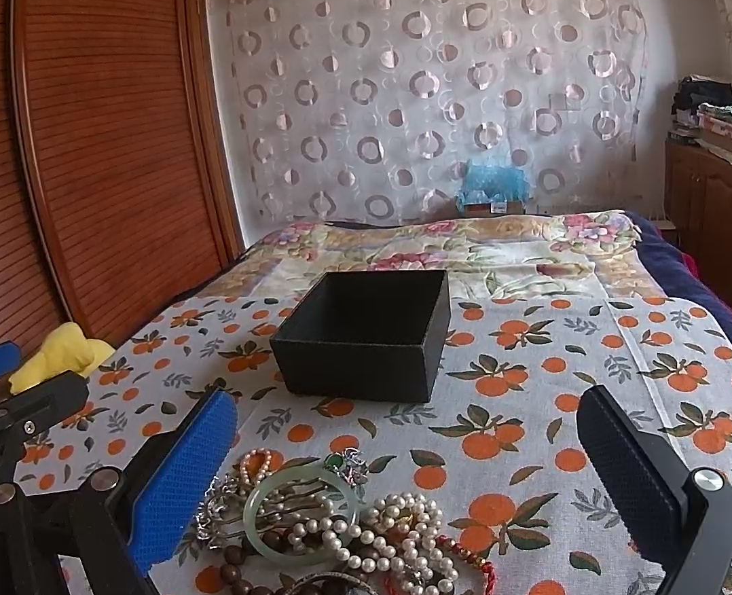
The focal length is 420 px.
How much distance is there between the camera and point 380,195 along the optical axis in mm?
2263

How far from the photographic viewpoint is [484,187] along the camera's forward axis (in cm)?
205.4

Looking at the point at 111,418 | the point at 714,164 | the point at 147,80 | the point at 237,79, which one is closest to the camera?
the point at 111,418

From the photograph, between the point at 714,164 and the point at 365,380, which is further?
the point at 714,164

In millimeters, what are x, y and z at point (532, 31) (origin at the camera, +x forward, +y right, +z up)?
(1656, 801, 1326)

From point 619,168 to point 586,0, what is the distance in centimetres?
92.3

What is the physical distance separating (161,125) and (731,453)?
1.481 meters

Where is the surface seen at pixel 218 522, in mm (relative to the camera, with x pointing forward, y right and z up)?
(242, -103, -152)

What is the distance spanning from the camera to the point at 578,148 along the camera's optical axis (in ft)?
6.074

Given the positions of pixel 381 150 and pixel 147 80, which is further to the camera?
pixel 381 150

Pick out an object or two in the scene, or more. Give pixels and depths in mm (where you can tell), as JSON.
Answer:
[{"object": "red cord bracelet", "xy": [458, 591]}, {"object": "pale green bangle", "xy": [299, 520]}, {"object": "white pearl string", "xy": [397, 537]}, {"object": "floral quilt", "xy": [445, 250], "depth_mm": 1365}, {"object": "open black box", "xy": [367, 335]}]

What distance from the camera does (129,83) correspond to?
0.981 meters

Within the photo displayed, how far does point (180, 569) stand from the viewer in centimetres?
20.8

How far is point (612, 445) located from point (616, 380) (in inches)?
10.13

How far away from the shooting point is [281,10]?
188.8 cm

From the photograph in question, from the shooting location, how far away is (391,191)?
223.6 centimetres

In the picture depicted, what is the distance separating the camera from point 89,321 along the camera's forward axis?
2.998ft

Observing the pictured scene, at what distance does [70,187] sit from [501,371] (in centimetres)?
105.0
